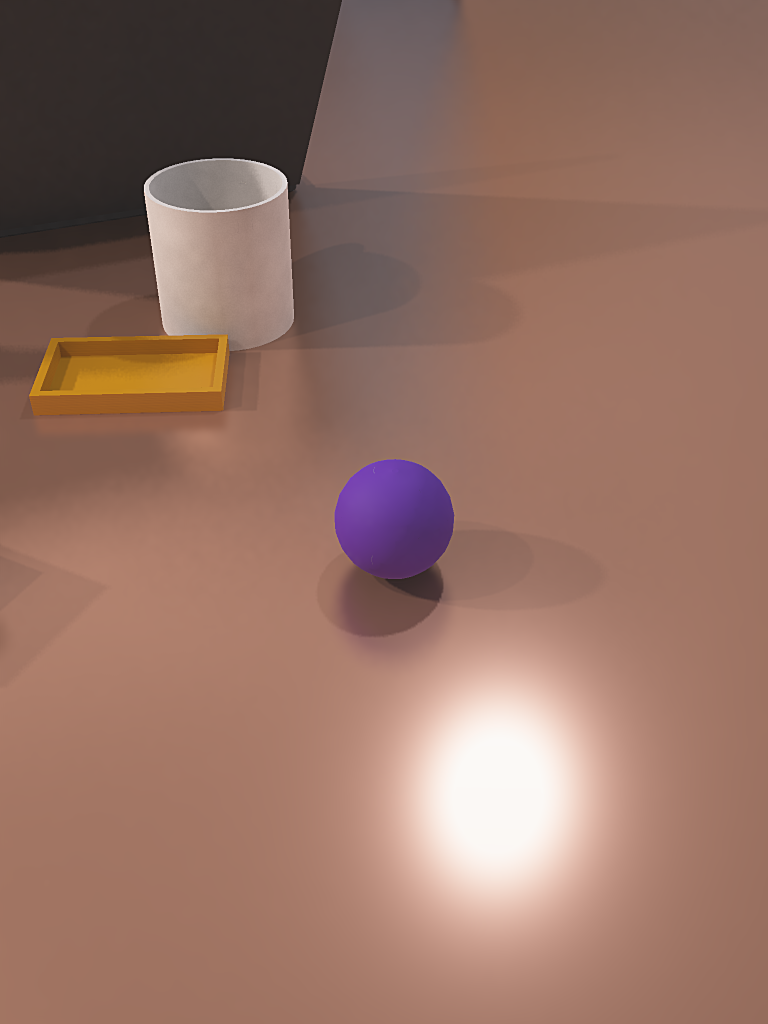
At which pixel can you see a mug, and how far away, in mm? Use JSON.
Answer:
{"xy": [222, 250], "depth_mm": 621}

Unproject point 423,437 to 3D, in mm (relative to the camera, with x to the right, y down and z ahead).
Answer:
(23, -43, 590)

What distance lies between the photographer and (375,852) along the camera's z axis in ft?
1.248

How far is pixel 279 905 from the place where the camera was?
1.193 ft

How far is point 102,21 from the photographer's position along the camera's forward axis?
0.640 meters

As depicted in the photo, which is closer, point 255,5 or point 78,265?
point 255,5

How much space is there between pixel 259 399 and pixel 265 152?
0.955 ft

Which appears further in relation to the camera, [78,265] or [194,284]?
[78,265]

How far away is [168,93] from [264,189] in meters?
0.116

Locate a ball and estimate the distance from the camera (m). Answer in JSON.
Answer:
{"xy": [394, 519], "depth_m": 0.459}

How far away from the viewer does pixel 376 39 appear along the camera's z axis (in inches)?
49.09

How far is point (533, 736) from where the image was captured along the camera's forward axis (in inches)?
16.66

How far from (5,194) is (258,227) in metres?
0.249

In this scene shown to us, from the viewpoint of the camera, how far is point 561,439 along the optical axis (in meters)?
0.590

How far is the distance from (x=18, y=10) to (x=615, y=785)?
0.550 metres

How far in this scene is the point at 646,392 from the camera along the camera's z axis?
63.0 cm

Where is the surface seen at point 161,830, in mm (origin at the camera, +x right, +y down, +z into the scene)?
(-84, 120, 387)

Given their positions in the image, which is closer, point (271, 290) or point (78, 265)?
point (271, 290)

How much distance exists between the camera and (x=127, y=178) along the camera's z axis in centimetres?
78.4
